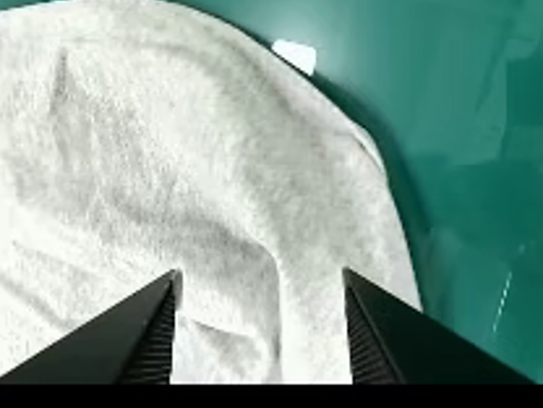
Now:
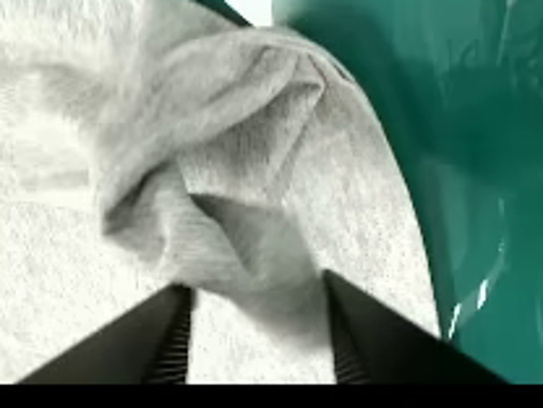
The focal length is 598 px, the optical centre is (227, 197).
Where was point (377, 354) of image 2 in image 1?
on the gripper
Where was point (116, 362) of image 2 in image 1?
on the gripper
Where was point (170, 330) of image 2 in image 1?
on the gripper
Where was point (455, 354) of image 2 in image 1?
on the gripper
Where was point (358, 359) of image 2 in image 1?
on the gripper
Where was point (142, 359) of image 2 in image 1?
on the gripper
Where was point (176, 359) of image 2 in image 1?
on the gripper
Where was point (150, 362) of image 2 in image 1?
on the gripper
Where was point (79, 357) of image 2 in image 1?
on the gripper
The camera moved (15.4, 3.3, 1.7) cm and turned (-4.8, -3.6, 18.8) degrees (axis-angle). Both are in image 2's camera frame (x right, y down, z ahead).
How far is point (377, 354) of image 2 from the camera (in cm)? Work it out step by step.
In image 1: it moves with the camera, so can't triangulate
Depth by eye ~ 11.6 cm
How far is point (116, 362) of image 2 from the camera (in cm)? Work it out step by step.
In image 1: it moves with the camera, so can't triangulate
Depth by eye ~ 11.1 cm
